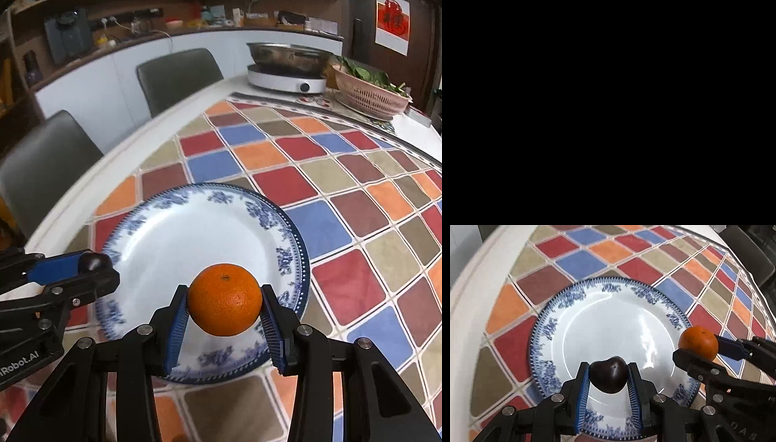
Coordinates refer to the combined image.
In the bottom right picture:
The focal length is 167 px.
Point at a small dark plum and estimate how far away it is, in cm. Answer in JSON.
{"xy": [609, 377], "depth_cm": 10.5}
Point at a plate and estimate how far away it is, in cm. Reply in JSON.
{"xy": [583, 293], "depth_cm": 22.1}
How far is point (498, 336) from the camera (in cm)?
17.5
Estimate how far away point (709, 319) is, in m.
0.259
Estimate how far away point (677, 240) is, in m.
0.406
